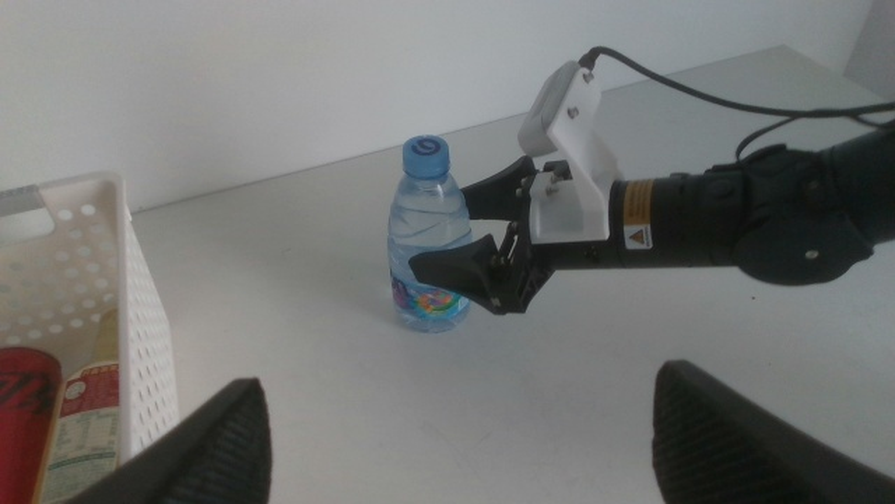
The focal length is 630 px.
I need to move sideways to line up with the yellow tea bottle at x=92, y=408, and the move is 0.209m to the left.
